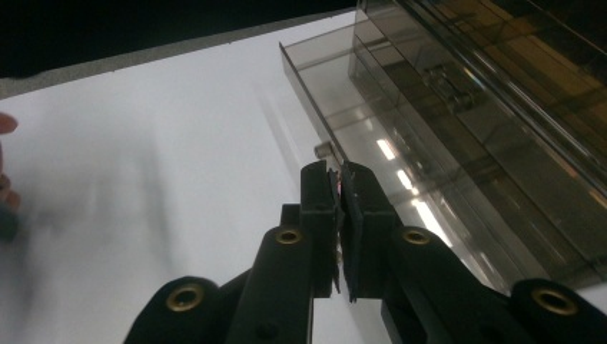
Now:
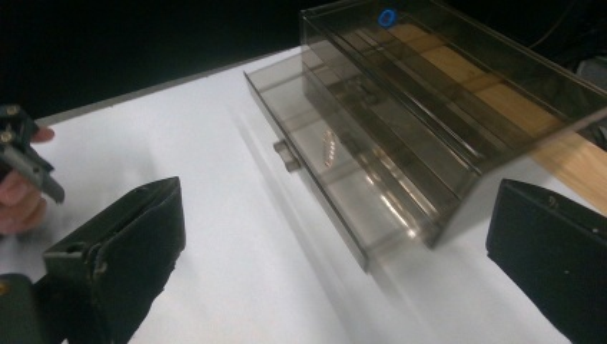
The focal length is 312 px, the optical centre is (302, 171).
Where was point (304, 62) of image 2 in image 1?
[356, 35]
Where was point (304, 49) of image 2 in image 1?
[359, 19]
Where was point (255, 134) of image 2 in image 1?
[286, 123]
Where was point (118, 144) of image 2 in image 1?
[116, 121]
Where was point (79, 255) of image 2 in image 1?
on the gripper
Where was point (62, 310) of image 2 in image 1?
on the gripper
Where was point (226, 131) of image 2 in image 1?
[250, 116]
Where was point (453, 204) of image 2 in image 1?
[586, 276]
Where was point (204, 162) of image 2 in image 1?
[220, 155]
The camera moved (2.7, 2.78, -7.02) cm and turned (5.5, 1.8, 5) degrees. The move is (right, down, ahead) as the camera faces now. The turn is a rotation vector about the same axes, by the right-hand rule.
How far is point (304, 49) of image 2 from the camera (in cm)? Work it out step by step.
Match in image 1: (359, 19)
Lens distortion: small
With the camera's turn undone = (359, 19) rotated by (-5.5, -1.8, -5) degrees = (335, 51)
Parallax in x = 335 - 304 = 31 px
Pixels from centre = 335 - 302 = 33 px
Depth = (focal length * move right - pixels from centre * move ahead) / parallax = (312 * 2.7 - 33 * (-7.02)) / 31 = (842.4 - (-231.66)) / 31 = 1074.06 / 31 = 34.6 cm
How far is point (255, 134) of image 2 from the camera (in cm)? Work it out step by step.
Match in image 1: (286, 123)
Lens distortion: small
With the camera's turn undone = (286, 123) rotated by (-5.5, -1.8, -5) degrees = (274, 155)
Parallax in y = 155 - 134 = 21 px
Pixels from centre = 155 - 171 = -16 px
Depth = (focal length * move down - pixels from centre * move ahead) / parallax = (312 * 2.78 - (-16) * (-7.02)) / 21 = (867.36 - 112.32) / 21 = 755.04 / 21 = 36.0 cm
